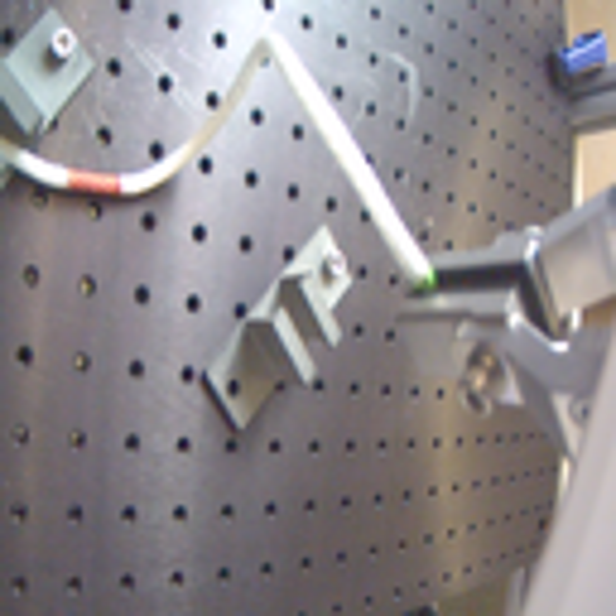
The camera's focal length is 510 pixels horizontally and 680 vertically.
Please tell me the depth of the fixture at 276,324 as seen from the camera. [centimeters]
Its depth is about 22.4 cm.

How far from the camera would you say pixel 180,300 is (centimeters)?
About 22.8 cm from the camera.

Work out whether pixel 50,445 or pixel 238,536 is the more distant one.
I think pixel 238,536.

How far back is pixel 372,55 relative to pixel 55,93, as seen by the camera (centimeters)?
By about 12.3 cm.

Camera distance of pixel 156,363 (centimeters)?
Roughly 22.1 cm from the viewpoint.

